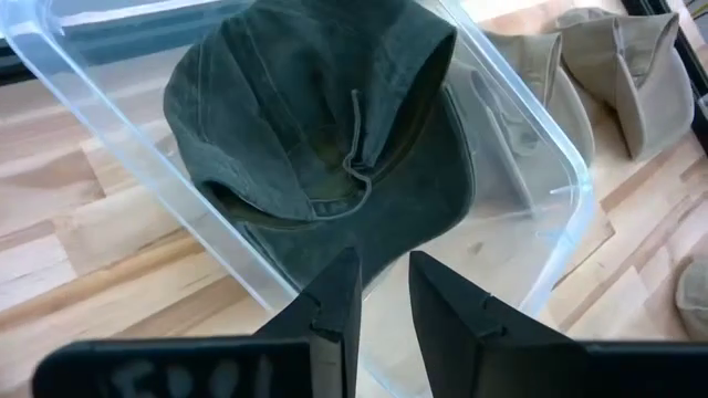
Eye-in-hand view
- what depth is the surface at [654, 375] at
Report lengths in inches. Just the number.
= 1.5
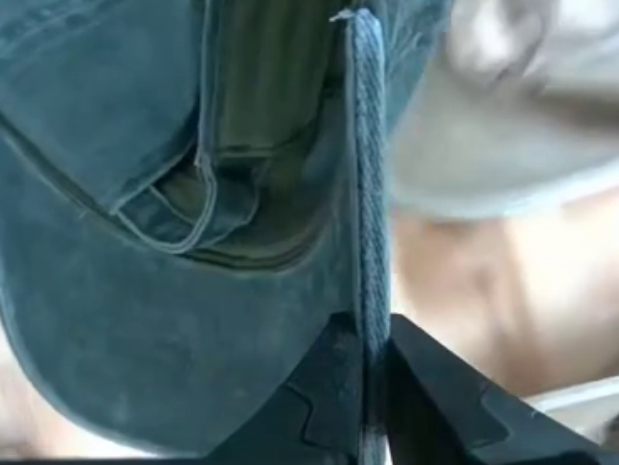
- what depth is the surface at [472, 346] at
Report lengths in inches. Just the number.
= 10.8
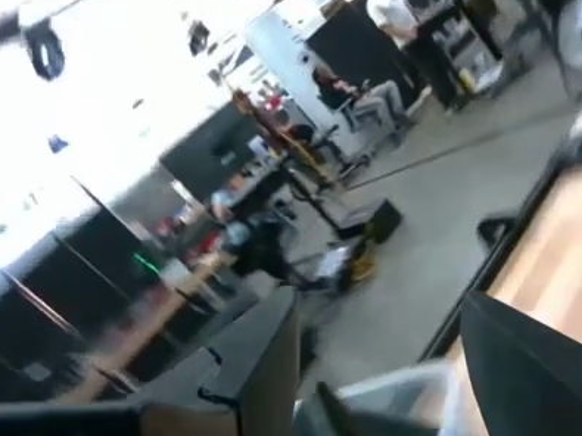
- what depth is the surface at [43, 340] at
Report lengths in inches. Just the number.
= 129.4
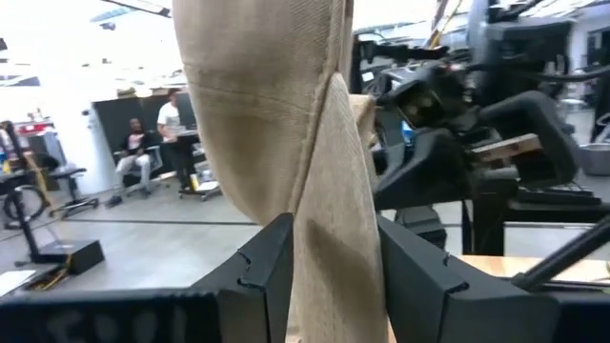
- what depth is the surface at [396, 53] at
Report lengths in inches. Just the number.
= 35.0
